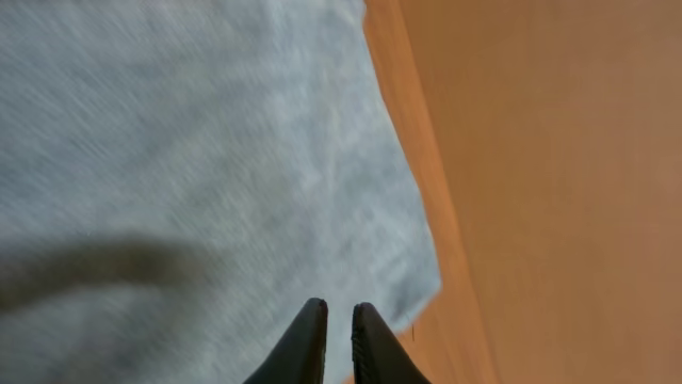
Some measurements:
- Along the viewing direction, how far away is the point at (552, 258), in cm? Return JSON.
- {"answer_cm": 55.2}
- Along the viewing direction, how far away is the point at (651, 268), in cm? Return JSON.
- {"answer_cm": 49.0}
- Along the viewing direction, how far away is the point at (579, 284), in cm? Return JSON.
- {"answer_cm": 55.3}
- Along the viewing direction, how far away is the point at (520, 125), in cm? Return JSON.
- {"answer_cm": 47.5}
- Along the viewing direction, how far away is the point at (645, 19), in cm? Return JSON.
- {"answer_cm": 36.6}
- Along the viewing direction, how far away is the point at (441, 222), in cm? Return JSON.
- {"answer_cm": 54.6}
